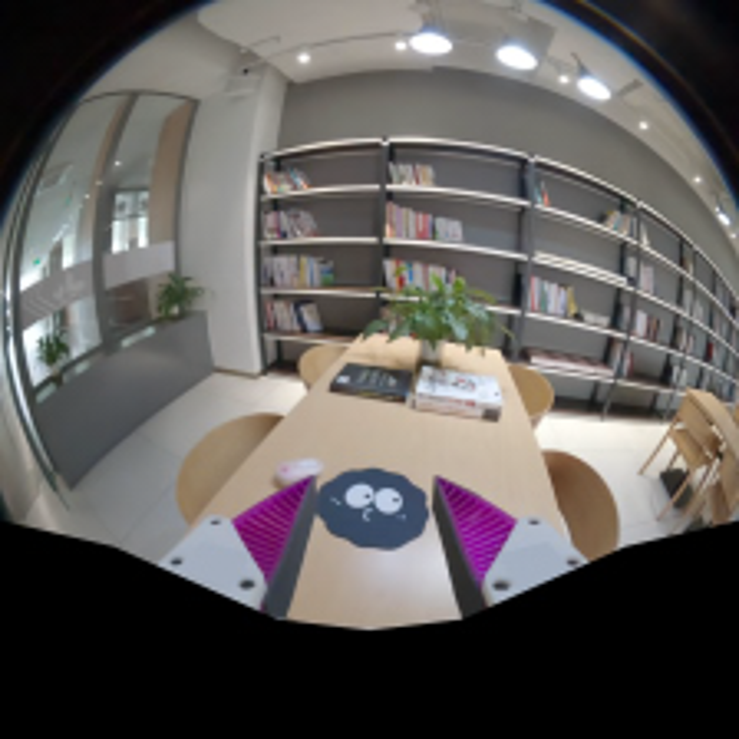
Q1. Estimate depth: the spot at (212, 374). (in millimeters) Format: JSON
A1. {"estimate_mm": 2717}

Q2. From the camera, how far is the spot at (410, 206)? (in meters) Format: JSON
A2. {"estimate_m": 2.074}

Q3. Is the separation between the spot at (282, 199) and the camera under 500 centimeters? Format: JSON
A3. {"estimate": true}

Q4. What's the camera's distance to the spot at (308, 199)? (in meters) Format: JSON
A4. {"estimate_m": 2.234}

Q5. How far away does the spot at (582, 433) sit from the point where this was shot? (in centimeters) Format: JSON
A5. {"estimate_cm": 190.3}

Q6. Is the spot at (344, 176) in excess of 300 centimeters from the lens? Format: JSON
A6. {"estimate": false}

